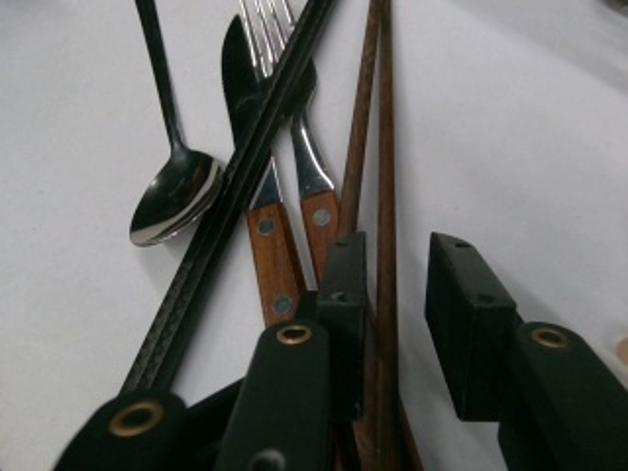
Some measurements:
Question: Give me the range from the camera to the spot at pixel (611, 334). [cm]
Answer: 11.2 cm

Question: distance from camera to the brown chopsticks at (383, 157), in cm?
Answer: 15.0 cm

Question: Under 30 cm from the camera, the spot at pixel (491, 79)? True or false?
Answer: true

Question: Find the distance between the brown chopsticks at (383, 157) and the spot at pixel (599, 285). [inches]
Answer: 3.1 in

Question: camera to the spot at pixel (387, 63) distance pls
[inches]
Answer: 6.6 in

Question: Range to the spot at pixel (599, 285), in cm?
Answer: 11.7 cm

